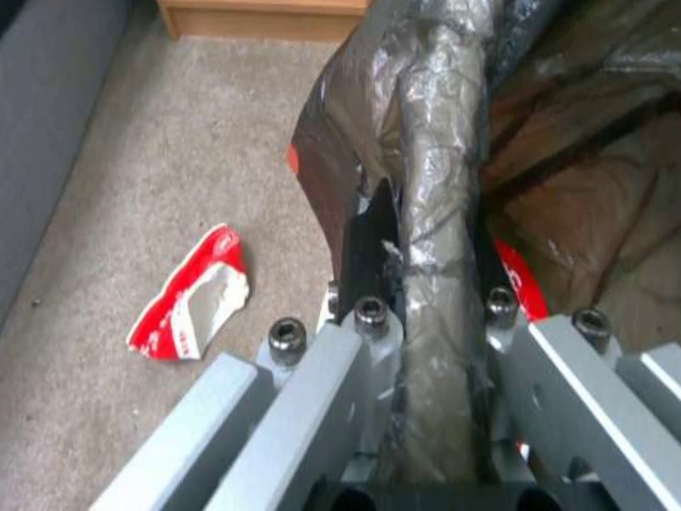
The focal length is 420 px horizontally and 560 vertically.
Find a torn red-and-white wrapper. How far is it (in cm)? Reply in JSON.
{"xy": [205, 291], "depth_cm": 49.8}
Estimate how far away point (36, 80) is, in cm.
58.0
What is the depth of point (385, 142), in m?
0.142
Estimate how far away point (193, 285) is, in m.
0.483
